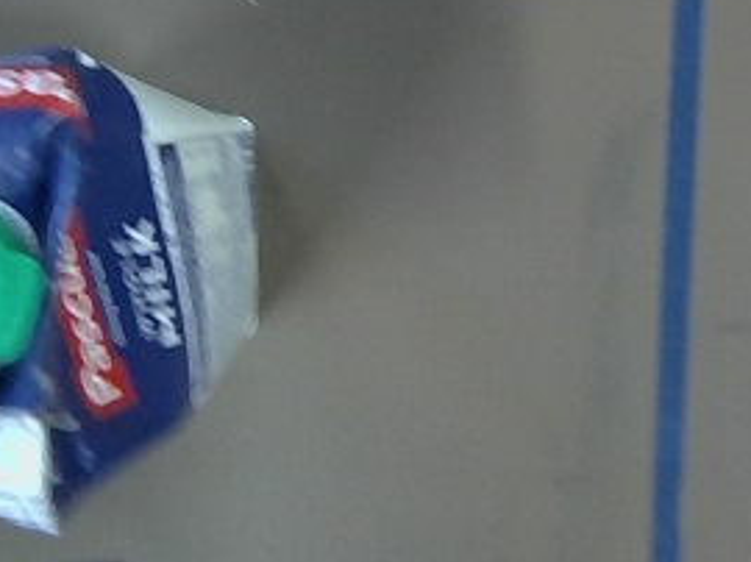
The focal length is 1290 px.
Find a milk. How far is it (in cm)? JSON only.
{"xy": [26, 299], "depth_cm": 22.3}
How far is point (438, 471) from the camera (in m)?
0.422
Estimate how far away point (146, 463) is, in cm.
42.1
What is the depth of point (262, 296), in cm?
42.1
